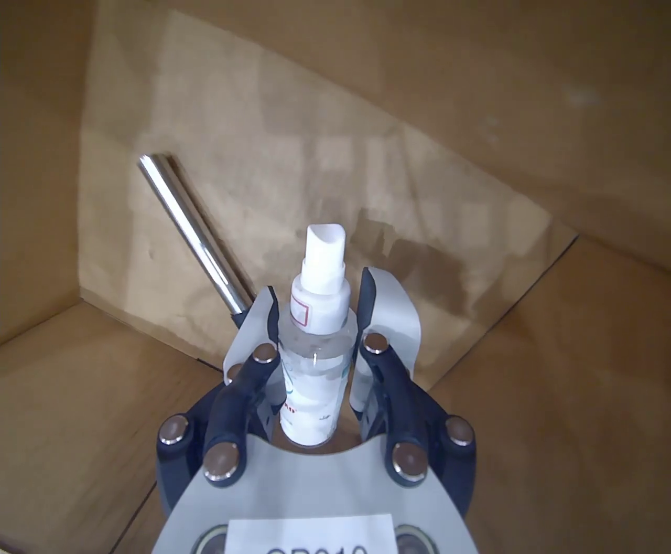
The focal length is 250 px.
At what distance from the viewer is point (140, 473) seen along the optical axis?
0.464ft

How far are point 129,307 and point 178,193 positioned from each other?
0.114m

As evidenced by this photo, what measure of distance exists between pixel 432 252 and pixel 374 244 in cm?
3.5

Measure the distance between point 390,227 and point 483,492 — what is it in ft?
0.458

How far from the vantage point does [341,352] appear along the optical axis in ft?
0.338

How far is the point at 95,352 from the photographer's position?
17.7cm

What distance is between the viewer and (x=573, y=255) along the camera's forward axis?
130 millimetres

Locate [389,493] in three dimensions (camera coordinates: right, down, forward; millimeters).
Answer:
(13, 47, 54)

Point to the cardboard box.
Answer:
[366, 78]

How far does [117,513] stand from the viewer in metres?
0.124

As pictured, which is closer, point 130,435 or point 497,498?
point 497,498

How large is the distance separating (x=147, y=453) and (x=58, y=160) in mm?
187

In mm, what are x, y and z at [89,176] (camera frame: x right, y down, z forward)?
(-157, -65, 155)

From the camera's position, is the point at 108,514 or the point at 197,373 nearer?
the point at 108,514

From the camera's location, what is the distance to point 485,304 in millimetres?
156

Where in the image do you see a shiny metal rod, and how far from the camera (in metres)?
(189, 231), 0.150 metres

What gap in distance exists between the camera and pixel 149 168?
138mm

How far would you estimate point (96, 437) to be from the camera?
14.5cm

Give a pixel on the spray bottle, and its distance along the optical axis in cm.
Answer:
[317, 337], 10.4 cm

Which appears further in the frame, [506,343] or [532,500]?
[506,343]
